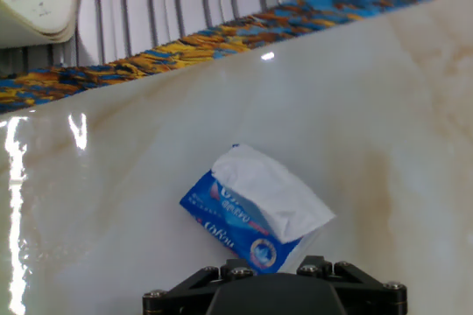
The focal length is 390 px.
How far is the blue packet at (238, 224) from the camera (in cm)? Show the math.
True size ≈ 13.3 cm
Edge pixels: (189, 191), (289, 259)
Size in pixels = √((289 − 189)² + (259 − 191)²) = 121 px
Distance = focal length × true size ÷ size in pixels = 390 × 13.3 ÷ 121 = 42.9 cm
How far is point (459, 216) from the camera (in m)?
0.441
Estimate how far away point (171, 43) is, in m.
0.543
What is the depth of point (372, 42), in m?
0.503
